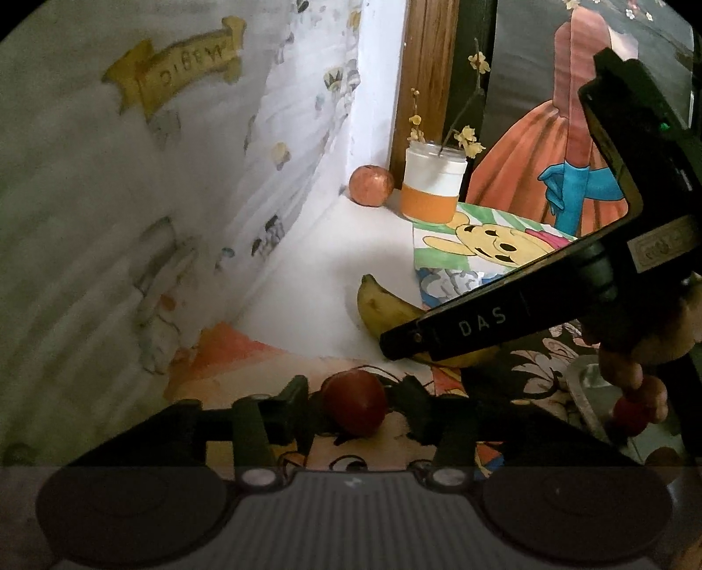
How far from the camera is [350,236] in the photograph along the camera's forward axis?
0.352m

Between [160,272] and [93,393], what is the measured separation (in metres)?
0.047

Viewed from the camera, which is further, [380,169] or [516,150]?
[516,150]

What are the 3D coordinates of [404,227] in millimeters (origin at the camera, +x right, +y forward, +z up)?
(65, 401, 97)

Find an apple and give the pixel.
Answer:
[371,185]

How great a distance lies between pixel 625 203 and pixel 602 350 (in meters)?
0.780

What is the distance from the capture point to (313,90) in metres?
0.193

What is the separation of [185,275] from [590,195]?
2.733 feet

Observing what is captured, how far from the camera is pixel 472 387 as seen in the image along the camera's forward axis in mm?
188

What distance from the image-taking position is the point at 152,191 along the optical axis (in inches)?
3.20

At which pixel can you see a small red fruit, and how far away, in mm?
[354, 407], 145 mm

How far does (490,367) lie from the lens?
0.670 ft

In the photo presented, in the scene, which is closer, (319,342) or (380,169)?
(319,342)

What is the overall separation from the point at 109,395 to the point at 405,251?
0.307m

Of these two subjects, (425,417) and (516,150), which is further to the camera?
(516,150)

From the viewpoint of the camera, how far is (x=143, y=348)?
9.5 centimetres

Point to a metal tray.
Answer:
(588,394)

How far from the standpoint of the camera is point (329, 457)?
0.467ft

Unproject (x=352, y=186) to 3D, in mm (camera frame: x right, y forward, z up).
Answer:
(-1, 438, 166)

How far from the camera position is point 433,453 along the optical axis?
0.147 metres

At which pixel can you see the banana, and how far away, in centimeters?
(386, 311), 20.7 centimeters
